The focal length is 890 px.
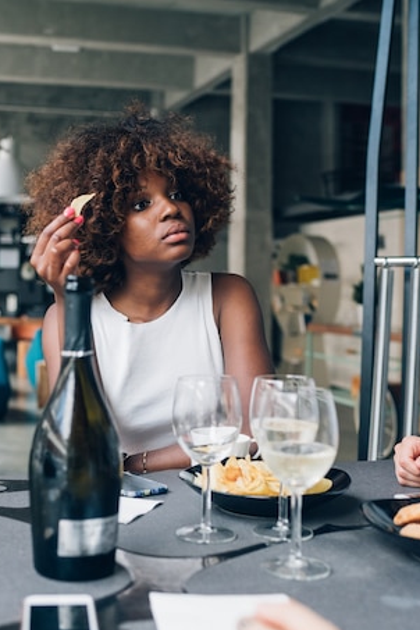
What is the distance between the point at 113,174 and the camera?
2.09 metres

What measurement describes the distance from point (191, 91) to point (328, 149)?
295 centimetres

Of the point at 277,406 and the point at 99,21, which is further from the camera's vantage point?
the point at 99,21

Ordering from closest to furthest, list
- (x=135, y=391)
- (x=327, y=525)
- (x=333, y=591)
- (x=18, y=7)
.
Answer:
(x=333, y=591) < (x=327, y=525) < (x=135, y=391) < (x=18, y=7)

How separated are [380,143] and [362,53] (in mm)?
9292

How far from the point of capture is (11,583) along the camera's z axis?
3.17 feet

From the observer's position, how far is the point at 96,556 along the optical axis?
977mm

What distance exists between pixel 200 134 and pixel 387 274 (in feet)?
2.27

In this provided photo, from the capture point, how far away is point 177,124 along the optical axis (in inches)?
91.5

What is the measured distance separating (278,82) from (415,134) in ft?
34.4

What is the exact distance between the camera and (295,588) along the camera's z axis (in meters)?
0.96

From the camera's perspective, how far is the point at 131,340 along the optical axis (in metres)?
2.10

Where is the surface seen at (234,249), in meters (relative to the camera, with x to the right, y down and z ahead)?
(0.29, -0.78, 10.59)

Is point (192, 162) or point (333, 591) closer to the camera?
point (333, 591)

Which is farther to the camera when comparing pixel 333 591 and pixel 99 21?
pixel 99 21

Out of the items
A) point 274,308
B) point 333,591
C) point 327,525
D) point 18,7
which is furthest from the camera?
point 274,308

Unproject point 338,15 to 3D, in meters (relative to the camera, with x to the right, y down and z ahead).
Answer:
(1.35, -3.13, 9.28)

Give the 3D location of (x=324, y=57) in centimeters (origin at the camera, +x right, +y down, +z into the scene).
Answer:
(140, -315, 1086)

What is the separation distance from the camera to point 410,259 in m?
2.11

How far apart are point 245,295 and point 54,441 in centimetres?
126

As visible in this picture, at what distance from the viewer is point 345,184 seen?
13.0 metres

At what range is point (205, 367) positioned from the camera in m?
2.12

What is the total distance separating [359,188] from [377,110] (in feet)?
34.5
